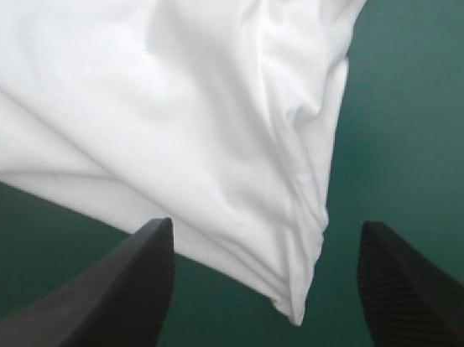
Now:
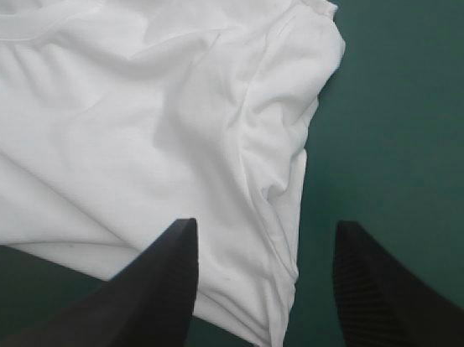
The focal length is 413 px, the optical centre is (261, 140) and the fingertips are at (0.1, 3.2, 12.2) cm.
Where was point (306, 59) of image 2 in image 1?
out of view
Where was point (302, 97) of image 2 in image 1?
out of view
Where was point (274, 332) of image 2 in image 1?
[295, 287]
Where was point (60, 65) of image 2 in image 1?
out of view
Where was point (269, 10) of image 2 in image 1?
out of view
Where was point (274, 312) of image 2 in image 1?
[296, 265]
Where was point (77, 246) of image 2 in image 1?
[62, 177]
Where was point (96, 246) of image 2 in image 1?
[84, 178]
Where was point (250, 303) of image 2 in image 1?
[267, 253]
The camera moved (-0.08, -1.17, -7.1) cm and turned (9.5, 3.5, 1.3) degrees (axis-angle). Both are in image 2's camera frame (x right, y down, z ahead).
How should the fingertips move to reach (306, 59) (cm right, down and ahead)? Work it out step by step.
Match in image 1: out of view, so can't triangulate
Depth by eye ~ 30.9 cm
Right of the camera = (x - centre x) * depth / focal length = (306 - 261) * 30.9 / 413 = 3.4 cm
Down from the camera = (y - centre y) * depth / focal length = (59 - 140) * 30.9 / 413 = -6.1 cm
Offset = (right, down, depth) - fingertips = (3.4, -6.1, 30.9) - (0.1, 3.2, 12.2) = (3.3, -9.3, 18.7) cm
Would the fingertips close on that exact spot? no
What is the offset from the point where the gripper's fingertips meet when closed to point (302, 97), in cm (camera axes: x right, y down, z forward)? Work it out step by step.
Match in image 1: out of view, so can't triangulate
Depth by eye ~ 30.6 cm
Right of the camera = (x - centre x) * depth / focal length = (302 - 261) * 30.6 / 413 = 3.0 cm
Down from the camera = (y - centre y) * depth / focal length = (97 - 140) * 30.6 / 413 = -3.2 cm
Offset = (right, down, depth) - fingertips = (3.0, -3.2, 30.6) - (0.1, 3.2, 12.2) = (2.9, -6.4, 18.4) cm
Would the fingertips close on that exact spot? no
